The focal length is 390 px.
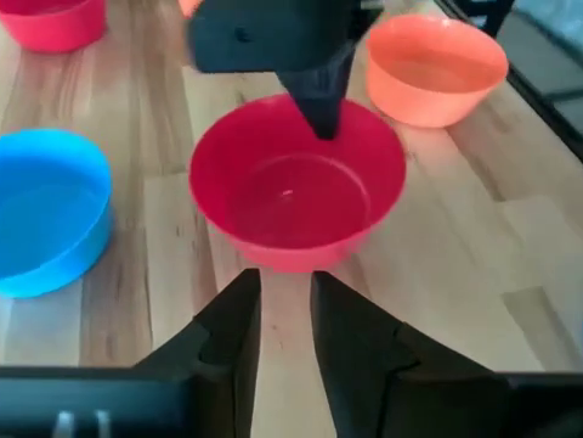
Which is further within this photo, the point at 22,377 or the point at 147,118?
the point at 147,118

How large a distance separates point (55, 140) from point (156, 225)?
0.308 feet

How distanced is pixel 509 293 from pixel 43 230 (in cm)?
32.4

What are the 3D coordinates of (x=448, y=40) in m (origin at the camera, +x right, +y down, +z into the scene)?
(0.147, -0.168, 0.384)

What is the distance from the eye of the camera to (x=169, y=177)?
12.09 inches

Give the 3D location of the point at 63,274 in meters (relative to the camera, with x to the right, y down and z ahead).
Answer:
(-0.142, 0.034, 0.233)

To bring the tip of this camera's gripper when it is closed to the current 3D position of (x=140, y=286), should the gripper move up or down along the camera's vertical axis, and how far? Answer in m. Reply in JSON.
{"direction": "down", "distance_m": 0.025}

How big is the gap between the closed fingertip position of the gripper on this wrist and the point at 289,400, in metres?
0.137

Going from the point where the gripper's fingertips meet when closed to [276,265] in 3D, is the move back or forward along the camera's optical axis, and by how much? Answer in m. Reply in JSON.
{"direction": "forward", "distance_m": 0.130}

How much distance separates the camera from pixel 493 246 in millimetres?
290

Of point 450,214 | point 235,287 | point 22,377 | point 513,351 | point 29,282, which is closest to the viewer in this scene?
point 22,377

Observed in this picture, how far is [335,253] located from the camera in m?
0.229

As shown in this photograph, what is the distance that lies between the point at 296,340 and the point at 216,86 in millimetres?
254

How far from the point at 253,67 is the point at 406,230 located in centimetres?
18.0

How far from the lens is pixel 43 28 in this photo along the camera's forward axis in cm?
36.5

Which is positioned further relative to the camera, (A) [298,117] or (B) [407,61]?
(B) [407,61]

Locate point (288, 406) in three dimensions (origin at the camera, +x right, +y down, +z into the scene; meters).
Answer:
(-0.002, 0.104, 0.218)

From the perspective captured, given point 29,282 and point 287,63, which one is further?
point 29,282

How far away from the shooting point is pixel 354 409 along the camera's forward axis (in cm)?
7.5

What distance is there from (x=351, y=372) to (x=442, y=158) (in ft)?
0.973

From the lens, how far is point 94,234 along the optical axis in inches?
9.19

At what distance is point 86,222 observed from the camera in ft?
0.897

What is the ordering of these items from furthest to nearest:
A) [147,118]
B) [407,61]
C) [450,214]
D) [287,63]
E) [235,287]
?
[407,61], [147,118], [450,214], [287,63], [235,287]

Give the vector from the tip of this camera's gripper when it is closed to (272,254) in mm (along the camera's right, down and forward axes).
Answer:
(-11, 0, 108)

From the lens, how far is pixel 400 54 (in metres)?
0.394

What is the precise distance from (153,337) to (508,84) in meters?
0.399

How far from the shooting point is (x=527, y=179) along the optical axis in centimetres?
33.1
